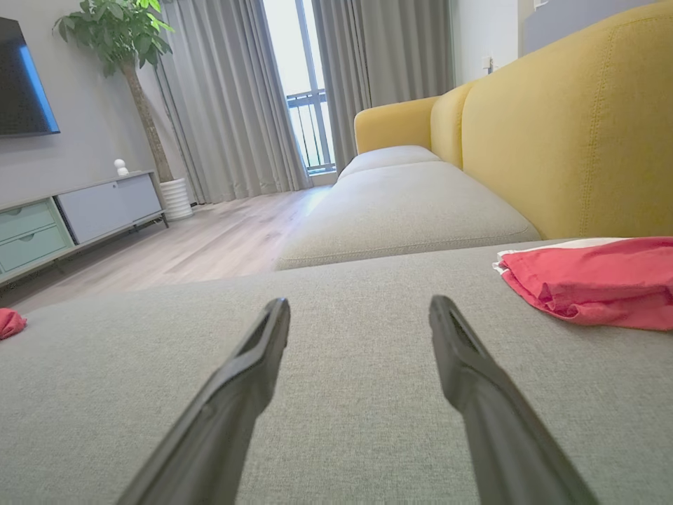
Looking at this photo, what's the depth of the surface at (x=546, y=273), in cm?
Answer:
33.1 centimeters.
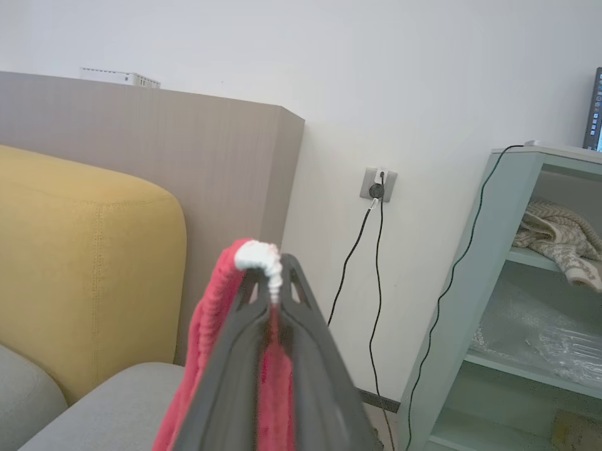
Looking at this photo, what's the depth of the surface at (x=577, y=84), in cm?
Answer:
81.2 centimeters.
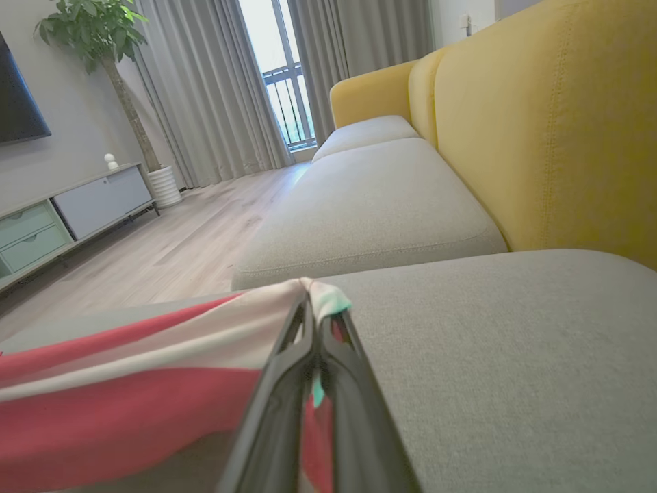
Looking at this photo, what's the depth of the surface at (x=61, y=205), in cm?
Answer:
214.1 centimeters.
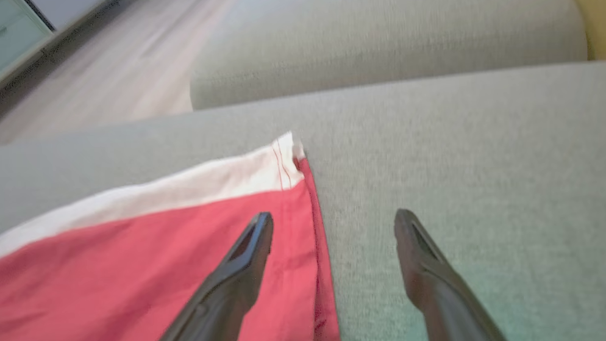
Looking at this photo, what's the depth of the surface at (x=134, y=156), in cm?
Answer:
28.9 centimeters.
